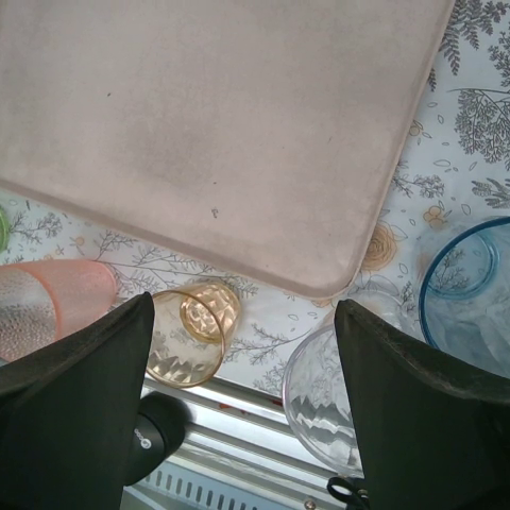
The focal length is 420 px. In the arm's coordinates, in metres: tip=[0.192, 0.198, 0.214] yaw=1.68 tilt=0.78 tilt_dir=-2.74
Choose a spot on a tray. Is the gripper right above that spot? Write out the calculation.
Tray: at (226, 132)
Going straight down, the gripper lands at: (315, 246)
Gap right in the image ≈ -0.074 m
Gap up in the image ≈ 0.093 m
Image right, in the arm's axes = (cos(yaw), sin(yaw)) = (cos(1.68), sin(1.68)) = (-0.109, 0.994)
Image up, in the arm's axes = (-sin(yaw), cos(yaw)) = (-0.994, -0.109)
Move = gap right · image right + gap up · image up = -0.074 · (-0.109, 0.994) + 0.093 · (-0.994, -0.109) = (-0.084, -0.084) m
Goal = tip + move = (0.192, 0.198) + (-0.084, -0.084) = (0.108, 0.114) m
Length of the move = √((-0.084)² + (-0.084)²) = 0.119 m
Lined up (within 0.02 m)? 0.119 ≥ 0.02, so no
